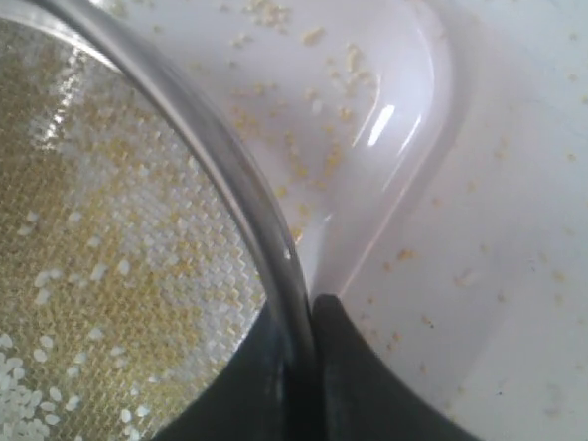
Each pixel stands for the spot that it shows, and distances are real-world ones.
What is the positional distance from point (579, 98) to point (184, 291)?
0.386 ft

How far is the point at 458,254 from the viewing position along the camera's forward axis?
139 millimetres

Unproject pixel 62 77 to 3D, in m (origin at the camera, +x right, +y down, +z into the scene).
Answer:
(-0.062, -0.038, 0.130)

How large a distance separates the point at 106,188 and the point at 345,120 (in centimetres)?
6.7

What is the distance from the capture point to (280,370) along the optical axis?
8.4 cm

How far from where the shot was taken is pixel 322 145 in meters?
0.131

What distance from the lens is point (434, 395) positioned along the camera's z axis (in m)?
0.149

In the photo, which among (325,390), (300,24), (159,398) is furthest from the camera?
(159,398)

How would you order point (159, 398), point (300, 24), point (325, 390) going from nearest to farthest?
point (325, 390) → point (300, 24) → point (159, 398)

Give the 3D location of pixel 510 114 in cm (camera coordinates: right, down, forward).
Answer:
(5.7, -2.8, 12.9)

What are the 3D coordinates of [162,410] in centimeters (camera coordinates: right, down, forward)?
(-3.9, 5.6, 14.7)

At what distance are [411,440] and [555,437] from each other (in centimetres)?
11.5

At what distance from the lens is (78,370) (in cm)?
14.7

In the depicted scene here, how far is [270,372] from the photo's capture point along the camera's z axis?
8.4 centimetres

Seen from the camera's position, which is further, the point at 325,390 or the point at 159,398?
the point at 159,398

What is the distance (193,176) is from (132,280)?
3.5 centimetres

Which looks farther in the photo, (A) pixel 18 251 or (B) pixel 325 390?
(A) pixel 18 251

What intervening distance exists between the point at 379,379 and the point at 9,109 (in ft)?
0.388

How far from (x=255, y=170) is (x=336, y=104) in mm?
28

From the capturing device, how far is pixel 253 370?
0.277 ft

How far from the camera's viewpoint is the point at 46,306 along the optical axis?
5.64 inches

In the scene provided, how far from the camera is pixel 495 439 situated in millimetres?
151

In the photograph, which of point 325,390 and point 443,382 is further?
point 443,382
